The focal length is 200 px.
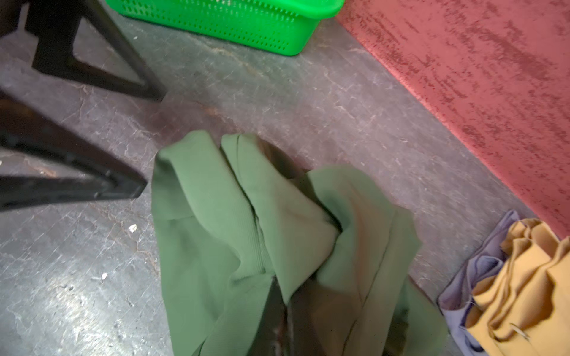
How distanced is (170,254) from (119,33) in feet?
0.549

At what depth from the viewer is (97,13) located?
129mm

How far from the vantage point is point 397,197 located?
0.303 m

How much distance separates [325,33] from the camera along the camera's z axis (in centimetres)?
40.8

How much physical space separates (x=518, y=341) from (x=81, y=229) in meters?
0.454

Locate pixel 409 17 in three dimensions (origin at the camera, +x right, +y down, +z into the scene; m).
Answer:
(0.234, -0.267, 0.365)

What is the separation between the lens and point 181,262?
18.1cm

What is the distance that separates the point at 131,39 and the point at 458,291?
1.842 ft

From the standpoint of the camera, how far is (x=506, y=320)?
0.712 feet

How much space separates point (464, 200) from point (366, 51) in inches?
12.60

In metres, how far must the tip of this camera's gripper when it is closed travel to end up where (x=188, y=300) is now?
0.125

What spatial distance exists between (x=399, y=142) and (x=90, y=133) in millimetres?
442

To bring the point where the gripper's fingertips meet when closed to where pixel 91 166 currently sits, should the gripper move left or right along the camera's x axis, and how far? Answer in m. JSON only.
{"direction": "left", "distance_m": 0.082}

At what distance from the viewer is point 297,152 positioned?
0.290 meters

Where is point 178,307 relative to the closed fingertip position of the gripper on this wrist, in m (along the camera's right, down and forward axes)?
(-0.092, 0.060, 0.082)

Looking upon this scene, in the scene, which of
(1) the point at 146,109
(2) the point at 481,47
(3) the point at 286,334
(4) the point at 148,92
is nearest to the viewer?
(3) the point at 286,334

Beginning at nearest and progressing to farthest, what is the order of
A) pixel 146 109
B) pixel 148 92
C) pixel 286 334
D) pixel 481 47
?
pixel 286 334, pixel 148 92, pixel 146 109, pixel 481 47

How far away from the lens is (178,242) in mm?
183

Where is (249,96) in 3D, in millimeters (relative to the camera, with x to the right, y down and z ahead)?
(-49, -110, 304)

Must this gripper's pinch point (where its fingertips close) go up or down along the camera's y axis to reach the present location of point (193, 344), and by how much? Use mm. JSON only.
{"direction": "down", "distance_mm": 84}

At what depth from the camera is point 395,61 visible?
1.379ft

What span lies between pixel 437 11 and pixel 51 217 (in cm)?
58.6

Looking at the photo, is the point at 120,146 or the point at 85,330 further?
the point at 120,146

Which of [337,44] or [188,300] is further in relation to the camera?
[337,44]

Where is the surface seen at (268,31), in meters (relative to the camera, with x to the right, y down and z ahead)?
(-0.020, -0.203, 0.304)

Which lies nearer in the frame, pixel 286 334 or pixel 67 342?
pixel 286 334

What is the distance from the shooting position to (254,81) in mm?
318
